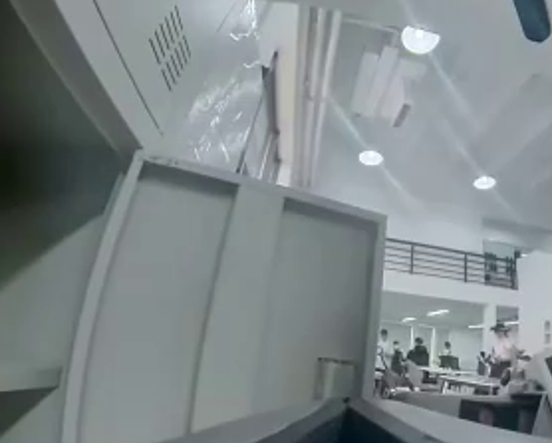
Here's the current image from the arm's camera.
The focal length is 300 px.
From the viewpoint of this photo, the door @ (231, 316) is 25 cm away.
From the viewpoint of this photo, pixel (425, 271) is 575 cm away.
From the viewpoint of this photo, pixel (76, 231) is 30 cm away.
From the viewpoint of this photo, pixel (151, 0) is 24 cm away.
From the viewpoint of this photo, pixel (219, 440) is 7 cm away.
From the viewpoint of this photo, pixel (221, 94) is 64 cm away.
